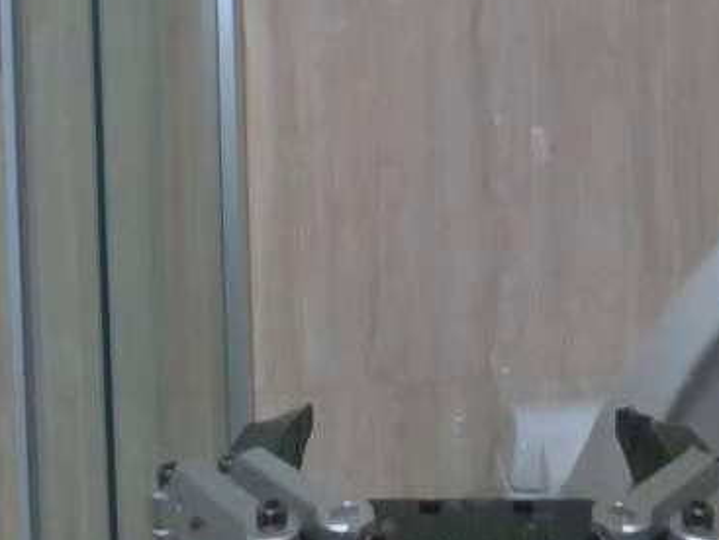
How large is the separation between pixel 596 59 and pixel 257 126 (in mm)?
524

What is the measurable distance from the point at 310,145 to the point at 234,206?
13.1cm

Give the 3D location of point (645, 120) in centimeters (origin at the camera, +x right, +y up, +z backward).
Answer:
(44.0, 17.3, -93.3)

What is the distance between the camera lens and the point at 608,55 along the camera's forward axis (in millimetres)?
928

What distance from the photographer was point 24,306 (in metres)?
0.576

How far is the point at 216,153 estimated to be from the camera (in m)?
0.929

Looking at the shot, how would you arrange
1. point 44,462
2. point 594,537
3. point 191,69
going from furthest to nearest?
point 191,69, point 44,462, point 594,537

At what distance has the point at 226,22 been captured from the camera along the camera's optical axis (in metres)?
0.935

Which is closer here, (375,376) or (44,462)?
(44,462)

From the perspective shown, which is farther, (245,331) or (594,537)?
(245,331)

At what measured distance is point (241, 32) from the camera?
3.154 feet

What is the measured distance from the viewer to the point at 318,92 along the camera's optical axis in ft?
3.190

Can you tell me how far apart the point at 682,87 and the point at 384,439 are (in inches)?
24.25

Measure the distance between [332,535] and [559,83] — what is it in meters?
0.890

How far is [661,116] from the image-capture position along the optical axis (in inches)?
36.62

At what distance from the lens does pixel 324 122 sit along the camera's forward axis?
97.4 cm

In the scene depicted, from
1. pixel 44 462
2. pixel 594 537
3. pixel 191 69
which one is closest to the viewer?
pixel 594 537

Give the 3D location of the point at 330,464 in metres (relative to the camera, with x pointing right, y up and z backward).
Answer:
(-0.044, -0.222, -0.998)

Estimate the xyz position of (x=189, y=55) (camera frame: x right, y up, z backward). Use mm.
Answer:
(-229, 218, -884)

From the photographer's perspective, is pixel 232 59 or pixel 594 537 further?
pixel 232 59

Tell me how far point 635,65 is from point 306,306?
578 mm

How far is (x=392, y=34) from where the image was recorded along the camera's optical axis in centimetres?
95.4
